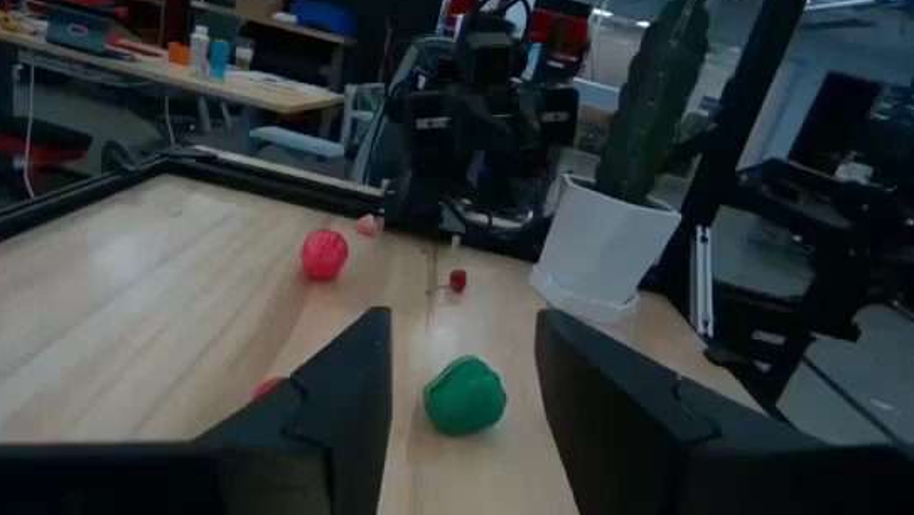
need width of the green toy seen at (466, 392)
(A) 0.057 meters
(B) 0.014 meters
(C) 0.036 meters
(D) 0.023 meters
A
